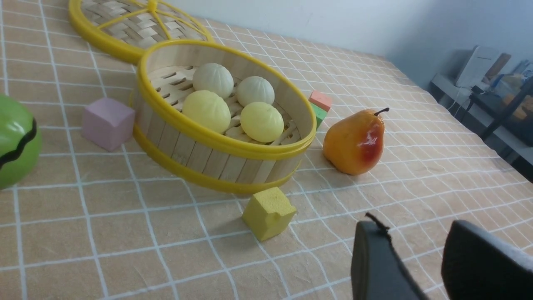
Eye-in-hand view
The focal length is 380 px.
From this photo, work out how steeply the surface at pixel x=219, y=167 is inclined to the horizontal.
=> 89 deg.
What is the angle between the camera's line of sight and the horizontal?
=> 33 deg.
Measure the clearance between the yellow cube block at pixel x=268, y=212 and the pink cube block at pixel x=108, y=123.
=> 5.5 inches.
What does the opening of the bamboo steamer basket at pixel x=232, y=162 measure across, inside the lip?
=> 8.4 inches.
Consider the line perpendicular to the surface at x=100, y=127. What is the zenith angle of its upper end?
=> 89 deg.
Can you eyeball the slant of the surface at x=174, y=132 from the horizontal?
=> 89 deg.
